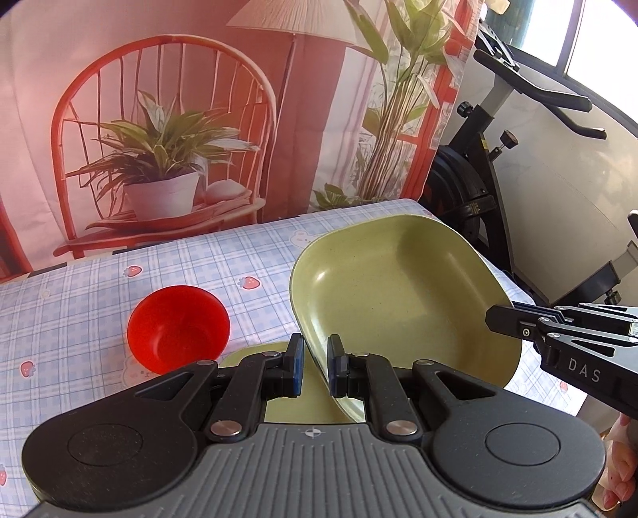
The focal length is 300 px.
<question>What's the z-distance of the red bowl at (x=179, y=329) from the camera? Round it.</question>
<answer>13 inches.</answer>
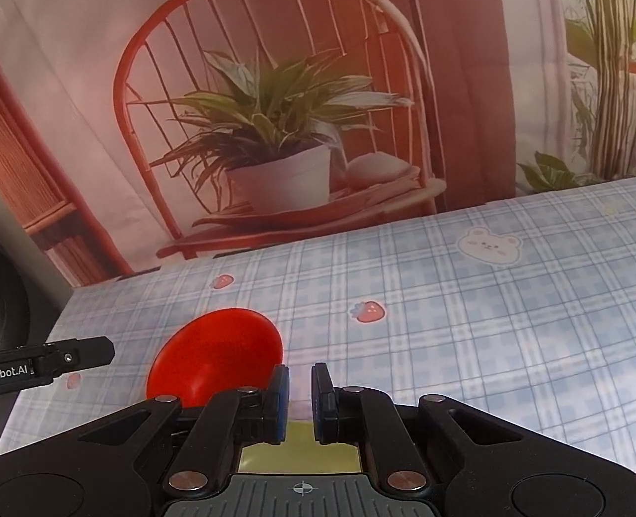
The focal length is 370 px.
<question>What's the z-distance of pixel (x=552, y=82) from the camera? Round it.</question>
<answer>15 inches.</answer>
